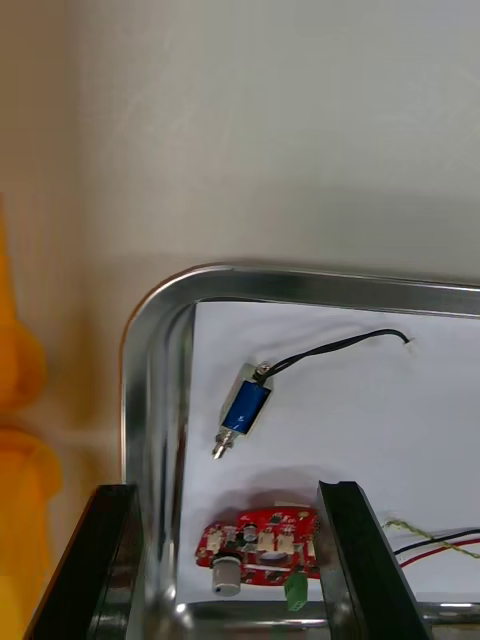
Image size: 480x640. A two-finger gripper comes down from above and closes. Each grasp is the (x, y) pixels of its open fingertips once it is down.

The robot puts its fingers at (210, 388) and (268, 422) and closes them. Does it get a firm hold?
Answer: Yes

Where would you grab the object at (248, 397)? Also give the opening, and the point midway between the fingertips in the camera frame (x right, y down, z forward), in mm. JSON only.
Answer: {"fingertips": [[204, 389], [275, 422]], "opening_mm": 39, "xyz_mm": [5, 46, 188]}

